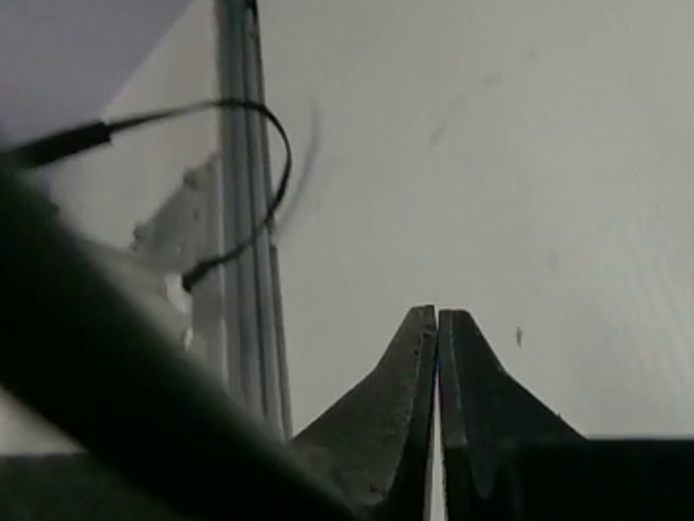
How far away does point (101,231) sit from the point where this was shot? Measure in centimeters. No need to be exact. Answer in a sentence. The camera is 60 centimetres from point (101,231).
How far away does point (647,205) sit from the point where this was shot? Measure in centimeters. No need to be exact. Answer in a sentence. The camera is 23 centimetres from point (647,205).
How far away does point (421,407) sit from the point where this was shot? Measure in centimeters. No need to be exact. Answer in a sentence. The camera is 10 centimetres from point (421,407).
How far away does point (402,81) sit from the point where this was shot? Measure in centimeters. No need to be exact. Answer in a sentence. The camera is 36 centimetres from point (402,81).
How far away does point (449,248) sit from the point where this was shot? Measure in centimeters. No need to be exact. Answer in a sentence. The camera is 30 centimetres from point (449,248).
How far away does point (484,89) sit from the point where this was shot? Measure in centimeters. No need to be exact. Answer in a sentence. The camera is 31 centimetres from point (484,89).
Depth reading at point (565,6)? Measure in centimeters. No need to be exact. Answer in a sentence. It's 29 centimetres away.
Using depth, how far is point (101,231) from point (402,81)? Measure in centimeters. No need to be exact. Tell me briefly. Looks like 32 centimetres.
